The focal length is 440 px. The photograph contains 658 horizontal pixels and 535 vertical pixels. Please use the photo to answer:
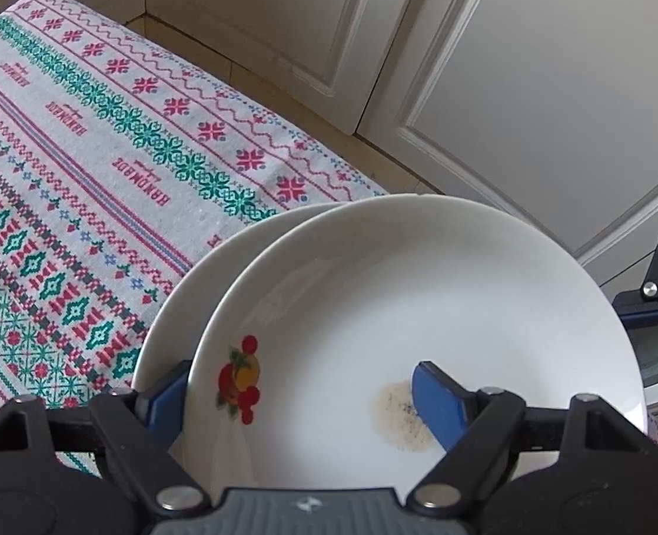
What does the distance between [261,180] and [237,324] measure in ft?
0.334

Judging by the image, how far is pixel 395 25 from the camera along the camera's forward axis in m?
0.621

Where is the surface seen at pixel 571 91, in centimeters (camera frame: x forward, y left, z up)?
(54.1, -36.2, 25.8)

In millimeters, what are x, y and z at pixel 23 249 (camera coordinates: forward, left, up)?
(178, 149, 9)

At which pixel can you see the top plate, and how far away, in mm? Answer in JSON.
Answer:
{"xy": [373, 293], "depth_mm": 168}

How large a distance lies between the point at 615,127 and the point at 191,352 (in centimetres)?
66.3

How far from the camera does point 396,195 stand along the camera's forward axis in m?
0.166

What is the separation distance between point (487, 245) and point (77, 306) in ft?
0.590

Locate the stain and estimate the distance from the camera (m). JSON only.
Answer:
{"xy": [394, 420], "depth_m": 0.155}

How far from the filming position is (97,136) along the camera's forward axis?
0.212 metres

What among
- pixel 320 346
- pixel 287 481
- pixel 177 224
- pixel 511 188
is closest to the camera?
pixel 287 481

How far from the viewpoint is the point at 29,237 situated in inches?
7.11

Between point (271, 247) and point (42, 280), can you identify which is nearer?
point (271, 247)

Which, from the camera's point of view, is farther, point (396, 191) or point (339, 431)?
point (396, 191)

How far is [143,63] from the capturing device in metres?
0.240

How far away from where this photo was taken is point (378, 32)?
648 mm

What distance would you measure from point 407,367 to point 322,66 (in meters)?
0.739

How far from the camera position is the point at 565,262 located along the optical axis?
16.8 cm

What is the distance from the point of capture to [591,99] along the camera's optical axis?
1.743ft
